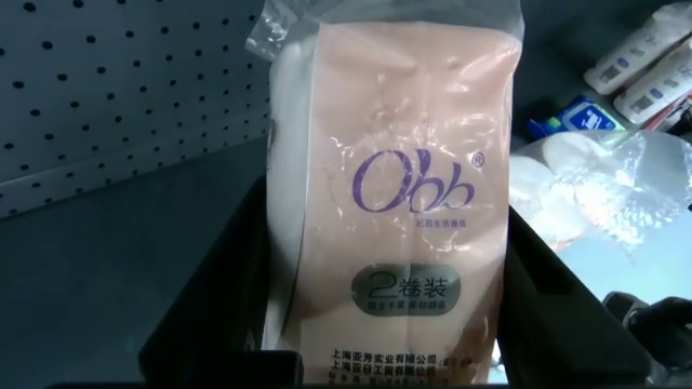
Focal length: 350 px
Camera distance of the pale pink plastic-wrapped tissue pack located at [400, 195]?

Maybe 8.6 centimeters.

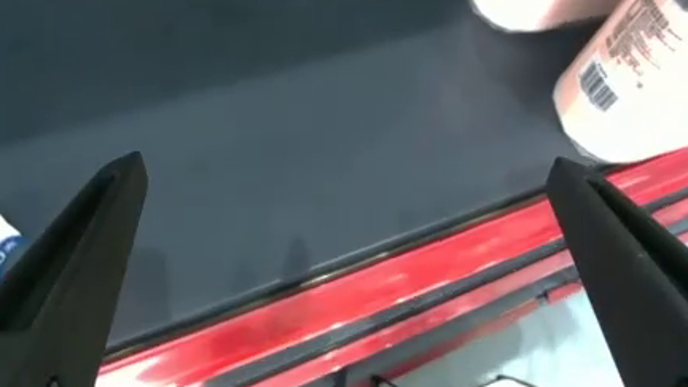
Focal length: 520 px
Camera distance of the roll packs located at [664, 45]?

Maybe 27.9 centimeters.

